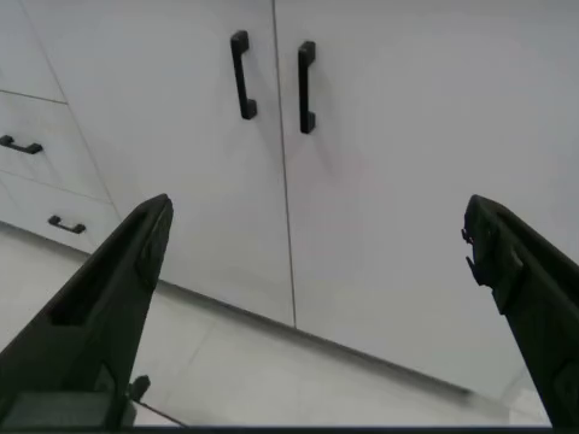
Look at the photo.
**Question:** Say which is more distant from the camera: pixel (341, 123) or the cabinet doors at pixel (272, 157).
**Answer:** The cabinet doors at pixel (272, 157).

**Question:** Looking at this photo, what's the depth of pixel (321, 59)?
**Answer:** ~400 millimetres.

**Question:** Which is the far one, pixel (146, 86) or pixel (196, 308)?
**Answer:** Pixel (196, 308).

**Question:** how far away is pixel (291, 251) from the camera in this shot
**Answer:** ~638 millimetres.

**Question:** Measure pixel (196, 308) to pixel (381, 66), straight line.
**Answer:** ~751 millimetres.

